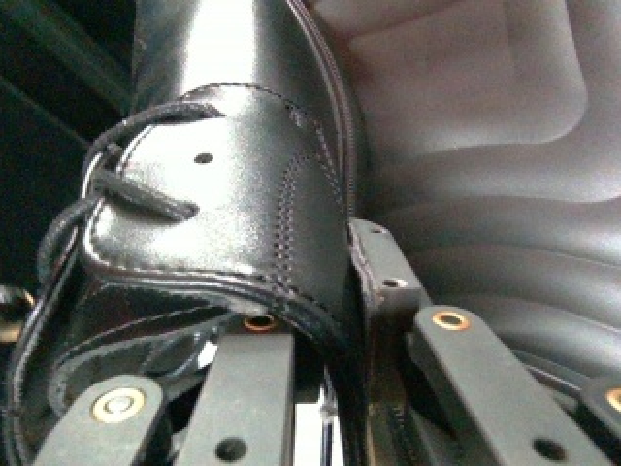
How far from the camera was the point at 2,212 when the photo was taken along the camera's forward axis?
0.994 meters

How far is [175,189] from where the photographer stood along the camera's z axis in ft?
0.275

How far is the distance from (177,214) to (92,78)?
1473 mm

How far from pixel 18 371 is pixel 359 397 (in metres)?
0.066

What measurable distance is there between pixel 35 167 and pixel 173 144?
123.3 cm

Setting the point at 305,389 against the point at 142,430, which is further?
the point at 305,389

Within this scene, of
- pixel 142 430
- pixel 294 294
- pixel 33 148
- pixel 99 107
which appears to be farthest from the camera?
pixel 99 107

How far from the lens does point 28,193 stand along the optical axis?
1.062 m

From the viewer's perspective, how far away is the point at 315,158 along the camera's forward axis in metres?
0.110

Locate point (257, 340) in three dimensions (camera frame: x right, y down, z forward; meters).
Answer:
(-0.009, 0.018, 0.070)

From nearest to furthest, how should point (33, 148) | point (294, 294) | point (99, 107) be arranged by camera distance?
point (294, 294) → point (33, 148) → point (99, 107)

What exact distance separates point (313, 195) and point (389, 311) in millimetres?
30

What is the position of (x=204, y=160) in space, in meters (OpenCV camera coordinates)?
(-0.023, -0.016, 0.092)

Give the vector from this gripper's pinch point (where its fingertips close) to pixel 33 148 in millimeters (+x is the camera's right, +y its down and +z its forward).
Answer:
(-747, -233, 986)

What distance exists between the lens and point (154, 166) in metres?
0.088

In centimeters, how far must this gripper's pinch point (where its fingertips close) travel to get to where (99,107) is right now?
143.8

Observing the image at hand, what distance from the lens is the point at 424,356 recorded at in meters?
0.071

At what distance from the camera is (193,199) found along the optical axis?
0.082 metres

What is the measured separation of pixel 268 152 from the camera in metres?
0.094

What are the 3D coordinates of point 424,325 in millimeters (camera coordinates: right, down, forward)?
(20, 16, 74)

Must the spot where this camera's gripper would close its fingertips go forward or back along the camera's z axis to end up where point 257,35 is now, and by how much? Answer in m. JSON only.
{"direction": "forward", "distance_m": 0.034}

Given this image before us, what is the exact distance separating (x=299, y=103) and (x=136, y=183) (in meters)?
0.068

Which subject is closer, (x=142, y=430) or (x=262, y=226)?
(x=142, y=430)

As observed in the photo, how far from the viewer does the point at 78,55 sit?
4.091 ft

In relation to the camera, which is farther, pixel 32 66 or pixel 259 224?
pixel 32 66

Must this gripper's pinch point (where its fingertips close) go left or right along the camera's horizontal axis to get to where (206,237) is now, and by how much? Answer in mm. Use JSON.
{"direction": "left", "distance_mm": 24}
